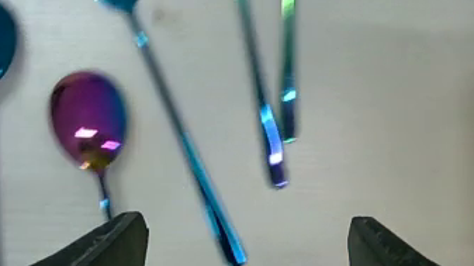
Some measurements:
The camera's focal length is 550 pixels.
- How far do I need to slide sideways to line up with the purple spoon at column 86, row 102? Spell it out.
- left by eighty-eight millimetres
- fingertips to the purple spoon at column 86, row 102, forward component along the tool axis only? Spell it out.
- one hundred twenty-one millimetres
